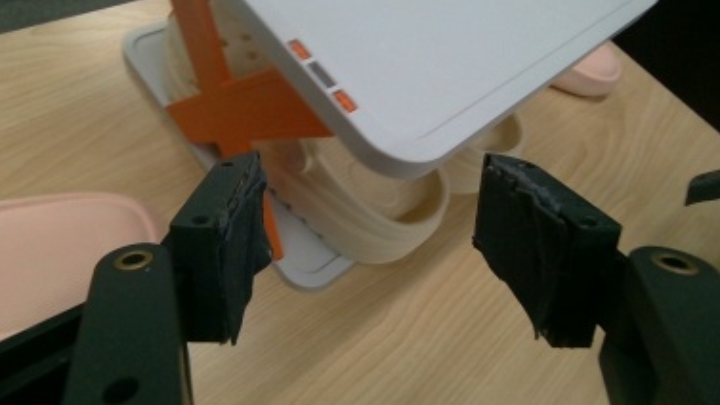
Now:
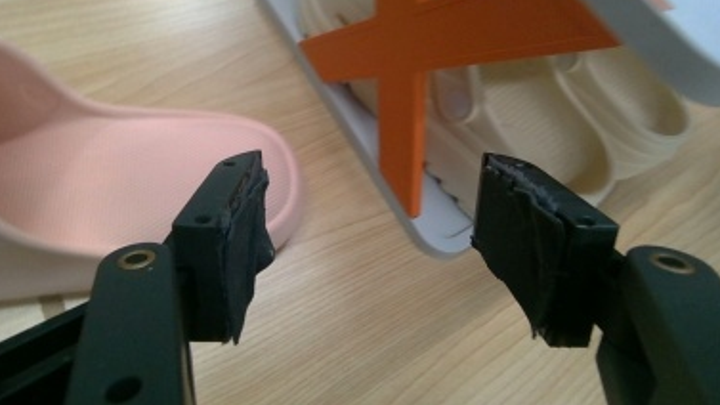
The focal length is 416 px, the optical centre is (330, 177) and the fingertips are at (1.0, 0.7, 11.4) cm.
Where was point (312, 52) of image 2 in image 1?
[177, 115]
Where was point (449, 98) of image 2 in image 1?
[288, 151]
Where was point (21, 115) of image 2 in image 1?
out of view
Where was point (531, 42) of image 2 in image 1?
[298, 125]
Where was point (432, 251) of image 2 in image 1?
[300, 286]
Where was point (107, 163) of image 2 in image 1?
out of view
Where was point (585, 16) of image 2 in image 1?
[311, 110]
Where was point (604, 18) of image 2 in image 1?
[318, 114]
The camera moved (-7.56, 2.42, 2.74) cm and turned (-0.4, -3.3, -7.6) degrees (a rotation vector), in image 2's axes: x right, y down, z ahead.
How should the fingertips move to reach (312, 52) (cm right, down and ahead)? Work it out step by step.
Match in image 1: (177, 115)
Lens distortion: small
Corrected for the turn = (177, 115) rotated by (0.4, 3.3, 7.6) degrees = (213, 95)
Shift in x = 213 − 312 = -99 px
Pixels from centre = 213 − 330 = -117 px
Depth = (focal length × move right − pixels from centre × move ahead) ÷ shift = (416 × (-7.56) − (-117) × 2.74) ÷ (-99) = (-3144.96 − (-320.58)) ÷ (-99) = -2824.38 ÷ (-99) = 28.5 cm
Right of the camera = (x − centre x) × depth ÷ focal length = (312 − 330) × 28.5 ÷ 416 = -1.2 cm
Down from the camera = (y − centre y) × depth ÷ focal length = (52 − 177) × 28.5 ÷ 416 = -8.6 cm
From the fingertips = (right, down, depth) − fingertips = (-1.2, -8.6, 28.5) − (1.0, 0.7, 11.4) = (-2.2, -9.3, 17.1) cm
Between the fingers? no
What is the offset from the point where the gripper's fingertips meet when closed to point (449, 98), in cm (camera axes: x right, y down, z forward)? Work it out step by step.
Match in image 1: (288, 151)
Lens distortion: small
Corrected for the turn = (288, 151) rotated by (0.4, 3.3, 7.6) degrees = (316, 144)
Shift in x = 316 − 449 = -133 px
Pixels from centre = 316 − 330 = -14 px
Depth = (focal length × move right − pixels from centre × move ahead) ÷ shift = (416 × (-7.56) − (-14) × 2.74) ÷ (-133) = (-3144.96 − (-38.36)) ÷ (-133) = -3106.6 ÷ (-133) = 23.4 cm
Right of the camera = (x − centre x) × depth ÷ focal length = (449 − 330) × 23.4 ÷ 416 = 6.7 cm
Down from the camera = (y − centre y) × depth ÷ focal length = (98 − 177) × 23.4 ÷ 416 = -4.4 cm
From the fingertips = (right, down, depth) − fingertips = (6.7, -4.4, 23.4) − (1.0, 0.7, 11.4) = (5.7, -5.1, 12.0) cm
Between the fingers? no
